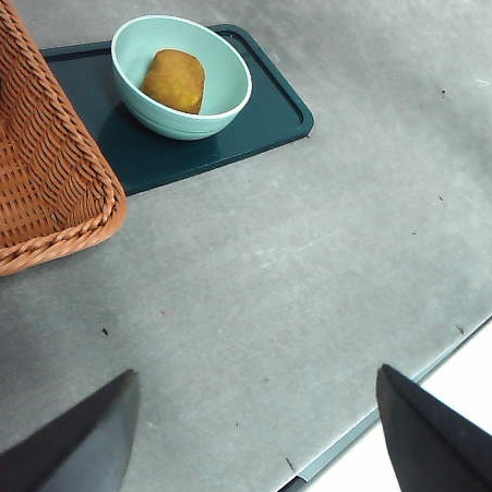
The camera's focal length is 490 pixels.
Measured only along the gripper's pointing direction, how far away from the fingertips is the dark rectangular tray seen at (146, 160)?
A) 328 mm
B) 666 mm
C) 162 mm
A
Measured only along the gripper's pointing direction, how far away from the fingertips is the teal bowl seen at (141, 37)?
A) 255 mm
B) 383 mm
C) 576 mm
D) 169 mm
B
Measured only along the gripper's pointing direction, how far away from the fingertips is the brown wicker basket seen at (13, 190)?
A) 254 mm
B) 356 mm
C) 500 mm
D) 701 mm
A
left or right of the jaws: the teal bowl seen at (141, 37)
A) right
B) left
B
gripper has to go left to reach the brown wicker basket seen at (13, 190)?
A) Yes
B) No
A
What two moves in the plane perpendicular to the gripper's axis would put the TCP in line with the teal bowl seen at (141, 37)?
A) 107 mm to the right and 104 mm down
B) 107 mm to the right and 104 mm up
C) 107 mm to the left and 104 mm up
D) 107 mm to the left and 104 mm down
C
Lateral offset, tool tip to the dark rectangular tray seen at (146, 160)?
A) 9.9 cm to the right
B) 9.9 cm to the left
B
